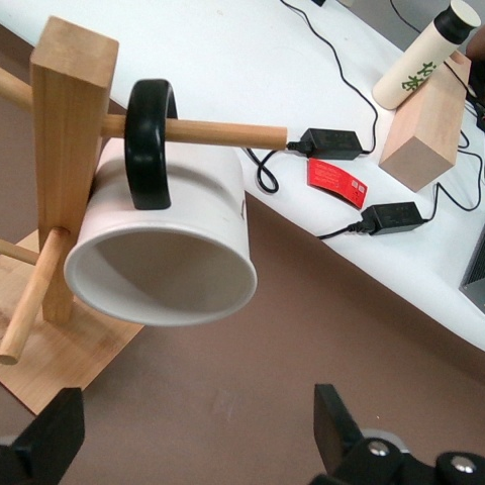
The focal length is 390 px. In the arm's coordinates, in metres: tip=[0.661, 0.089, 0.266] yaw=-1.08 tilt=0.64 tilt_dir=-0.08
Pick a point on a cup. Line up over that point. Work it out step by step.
Cup: at (162, 247)
Where the gripper would land: (116, 417)
Error right in the picture ≈ -0.012 m, after correcting for the viewing angle (in raw pixels, the point is right of the landing spot)
Error up in the picture ≈ 0.087 m
Picture right, in the arm's axes = (cos(yaw), sin(yaw)) = (cos(-1.08), sin(-1.08)) = (0.471, -0.882)
Picture up, in the arm's axes = (-sin(yaw), cos(yaw)) = (0.882, 0.471)
Move = error right · picture right + error up · picture up = -0.012 · (0.471, -0.882) + 0.087 · (0.882, 0.471) = (0.071, 0.052) m
New position = tip + move = (0.661, 0.089) + (0.071, 0.052) = (0.732, 0.141) m
Distance to move = √(0.071² + 0.052²) = 0.088 m
Lined up before the move (within 0.02 m)? 0.088 ≥ 0.02, so no
